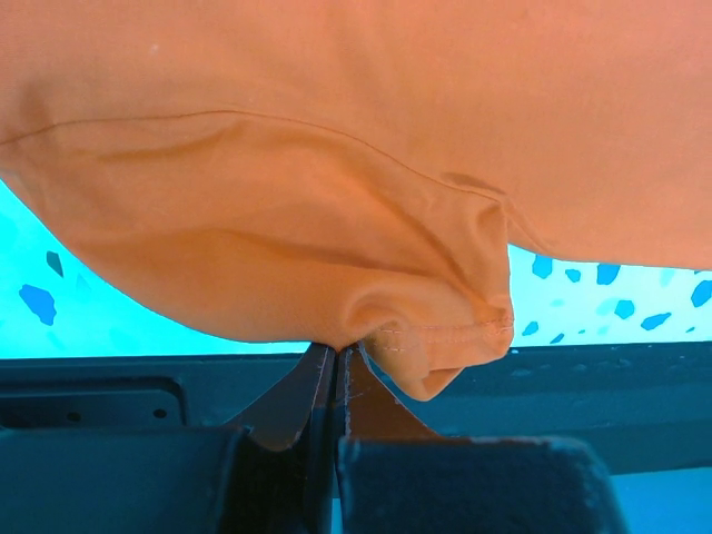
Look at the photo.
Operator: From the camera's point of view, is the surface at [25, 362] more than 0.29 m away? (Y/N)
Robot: N
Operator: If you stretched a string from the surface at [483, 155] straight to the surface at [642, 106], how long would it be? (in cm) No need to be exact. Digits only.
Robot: 8
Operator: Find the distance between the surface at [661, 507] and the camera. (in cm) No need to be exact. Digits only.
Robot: 34
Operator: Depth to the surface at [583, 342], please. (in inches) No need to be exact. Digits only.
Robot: 10
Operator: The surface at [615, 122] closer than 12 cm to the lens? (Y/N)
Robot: N
